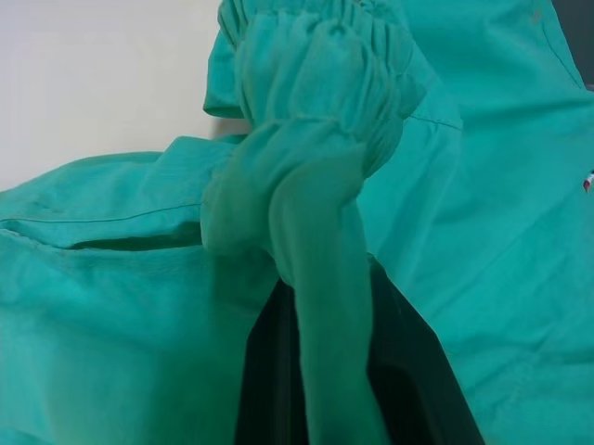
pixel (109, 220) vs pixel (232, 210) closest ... Pixel (232, 210)
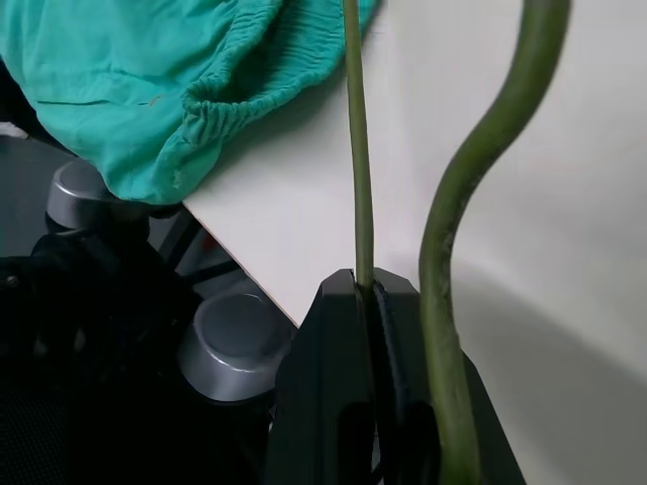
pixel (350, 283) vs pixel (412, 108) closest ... Pixel (350, 283)
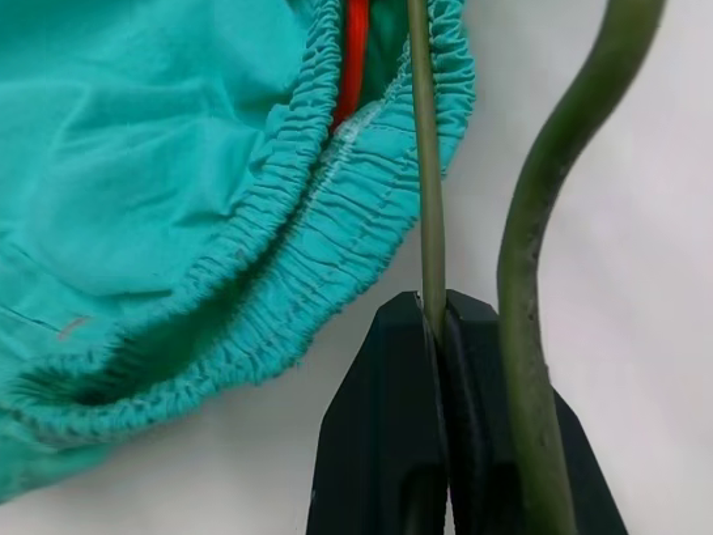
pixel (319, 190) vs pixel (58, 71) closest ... Pixel (319, 190)
